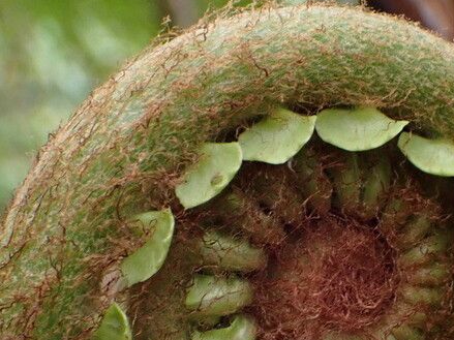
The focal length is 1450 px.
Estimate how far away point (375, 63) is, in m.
0.20
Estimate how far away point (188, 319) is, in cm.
20.6
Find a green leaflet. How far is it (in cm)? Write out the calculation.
Pixel: (357, 127)
Edge pixels: (316, 126), (402, 128)
Size in the image = sqrt((402 - 316)^2 + (128 - 126)^2) = 86 px
True size ≈ 1.2 cm
Distance from the camera = focal length * true size / size in the image = 1450 * 1.2 / 86 = 20.2 cm
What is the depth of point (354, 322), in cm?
21.6
